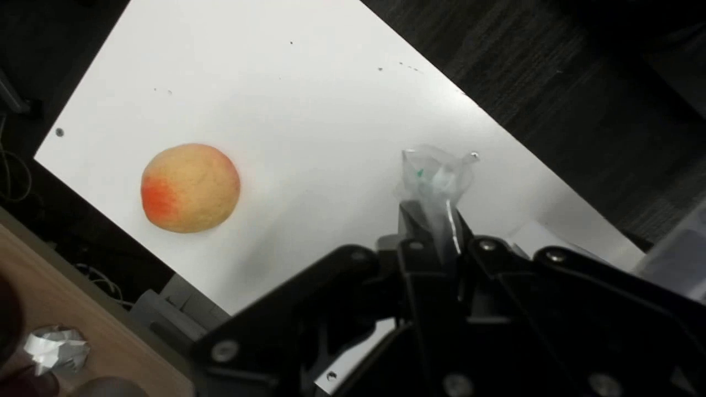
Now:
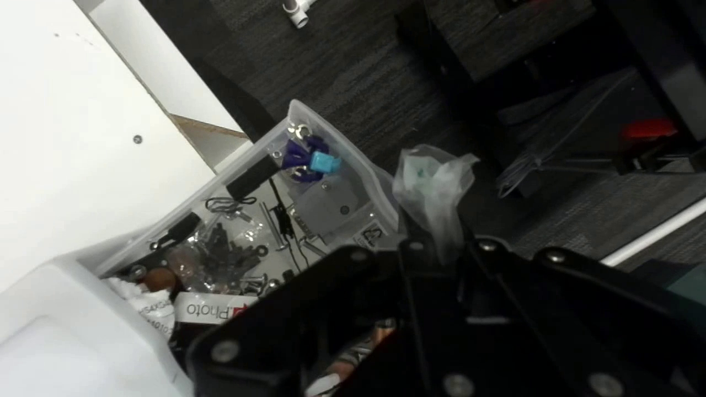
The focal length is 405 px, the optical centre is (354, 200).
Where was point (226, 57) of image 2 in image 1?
hidden
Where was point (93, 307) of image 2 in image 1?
out of view
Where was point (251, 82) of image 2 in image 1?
hidden
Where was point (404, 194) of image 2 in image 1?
moved
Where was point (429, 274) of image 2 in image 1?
on the gripper
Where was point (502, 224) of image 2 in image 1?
[674, 154]
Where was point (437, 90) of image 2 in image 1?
[579, 22]
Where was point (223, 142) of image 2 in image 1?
hidden
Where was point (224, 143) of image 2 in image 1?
hidden
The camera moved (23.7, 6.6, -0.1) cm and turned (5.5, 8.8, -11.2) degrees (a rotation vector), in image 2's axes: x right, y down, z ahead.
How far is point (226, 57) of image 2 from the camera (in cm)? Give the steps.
Match in image 1: hidden, so can't triangulate
Estimated depth ≈ 111.6 cm
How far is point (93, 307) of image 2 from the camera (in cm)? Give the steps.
Match in image 1: out of view, so can't triangulate
Estimated depth ≈ 19.1 cm
